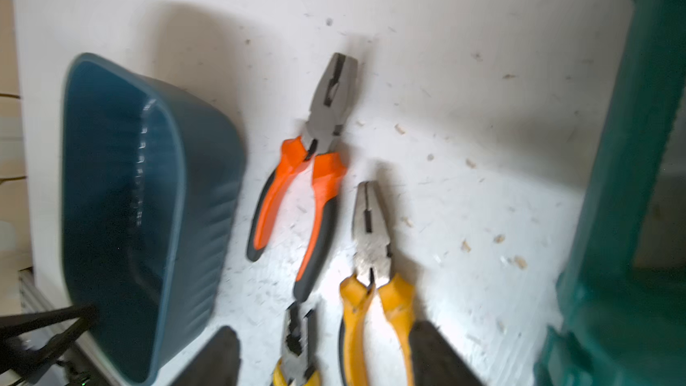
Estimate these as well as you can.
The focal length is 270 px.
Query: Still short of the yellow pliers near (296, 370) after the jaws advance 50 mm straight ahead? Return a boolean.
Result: true
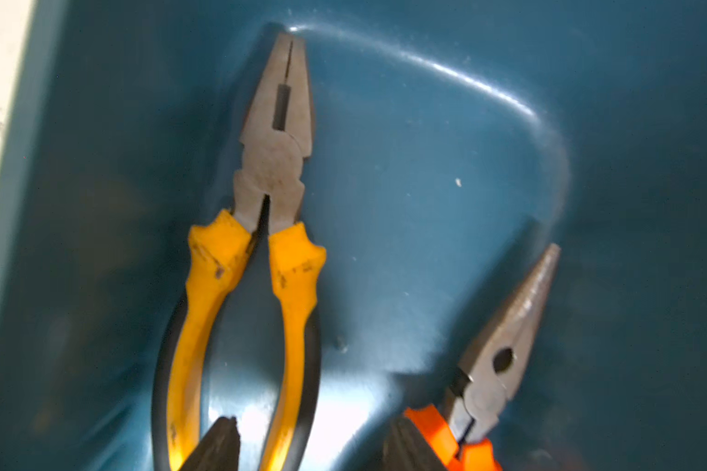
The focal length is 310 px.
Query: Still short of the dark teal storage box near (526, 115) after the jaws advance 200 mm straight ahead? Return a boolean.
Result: false
